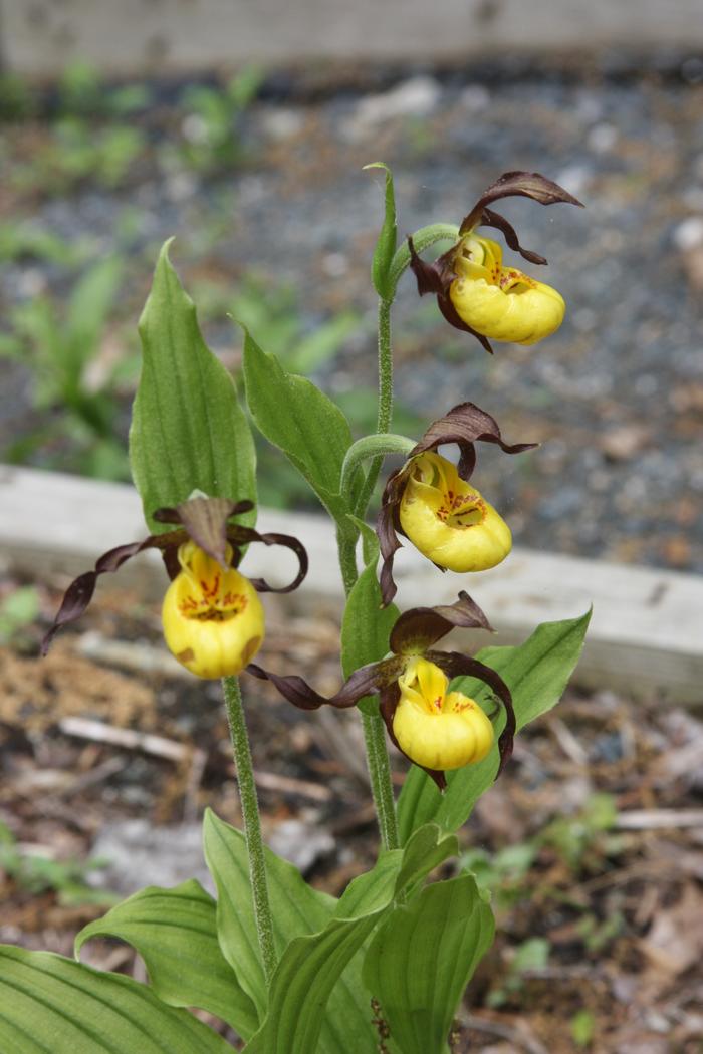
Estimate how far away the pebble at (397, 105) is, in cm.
185.0
